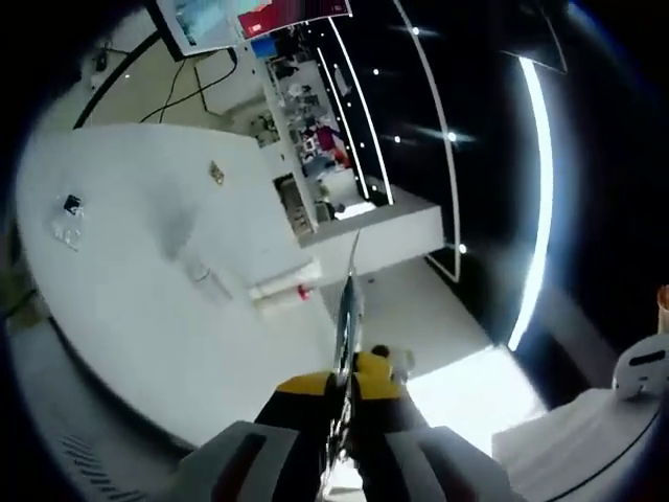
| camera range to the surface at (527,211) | 163.6 centimeters |
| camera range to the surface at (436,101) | 192.6 centimeters |
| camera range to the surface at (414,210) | 290.3 centimeters |
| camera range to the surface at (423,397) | 212.5 centimeters |
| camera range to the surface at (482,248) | 253.2 centimeters |
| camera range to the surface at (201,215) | 37.1 centimeters |
